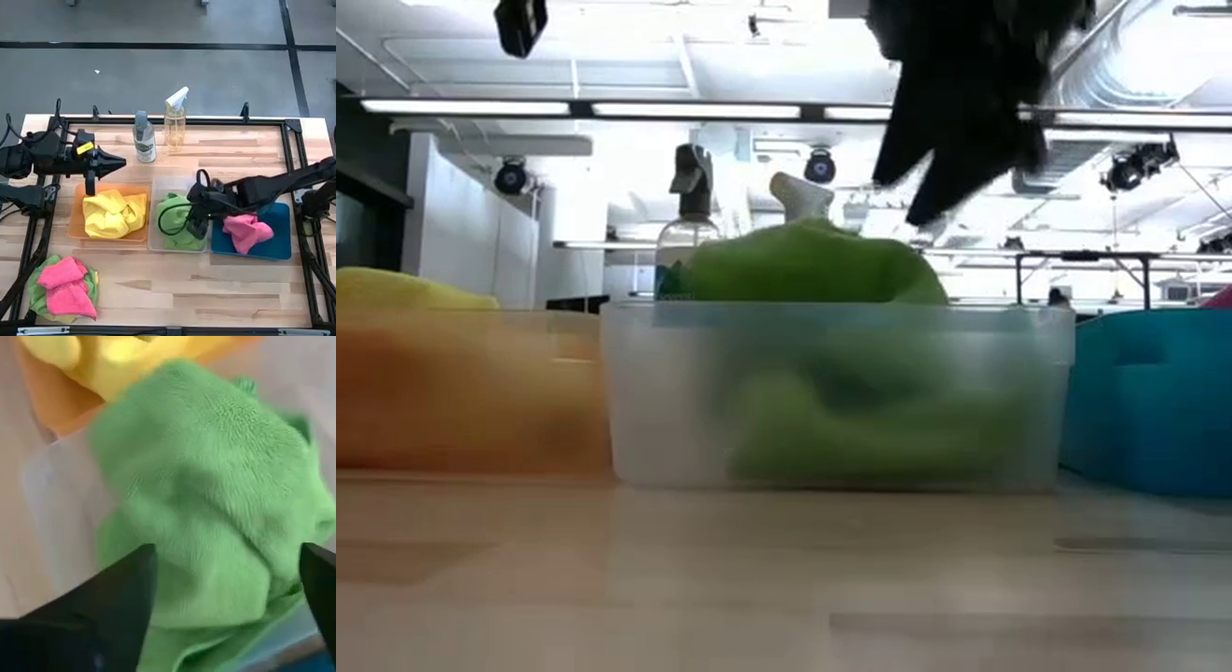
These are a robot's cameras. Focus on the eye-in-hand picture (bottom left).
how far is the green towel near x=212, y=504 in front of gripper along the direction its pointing Around 4.3 cm.
